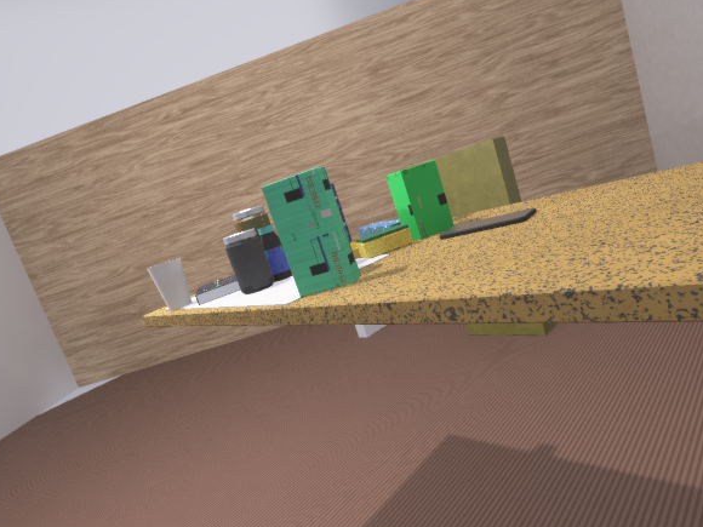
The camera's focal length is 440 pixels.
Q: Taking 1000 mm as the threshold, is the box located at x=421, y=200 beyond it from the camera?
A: No.
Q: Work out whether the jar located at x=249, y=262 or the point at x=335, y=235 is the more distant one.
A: It would be the jar located at x=249, y=262.
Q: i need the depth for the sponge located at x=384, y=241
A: Somewhere near 772 mm.
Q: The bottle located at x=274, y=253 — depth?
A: Maybe 866 mm.
